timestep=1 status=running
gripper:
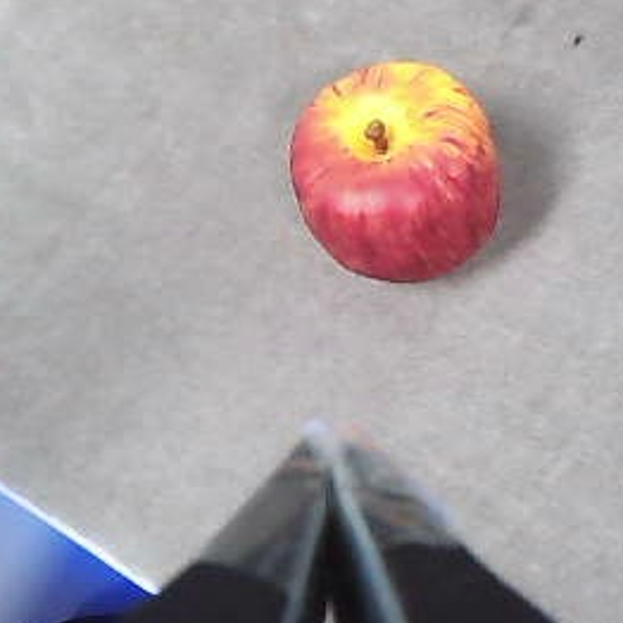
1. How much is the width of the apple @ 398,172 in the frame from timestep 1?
0.067 m
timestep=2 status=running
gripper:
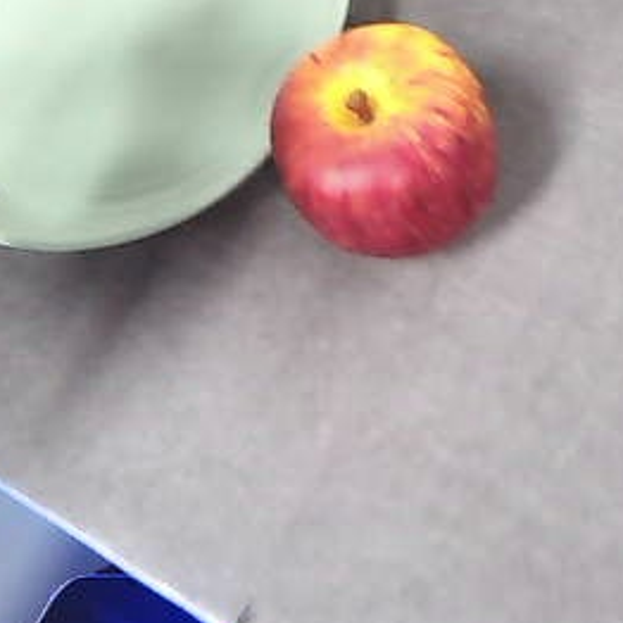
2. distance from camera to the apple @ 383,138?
0.316 m
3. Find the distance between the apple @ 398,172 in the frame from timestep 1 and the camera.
0.337 m
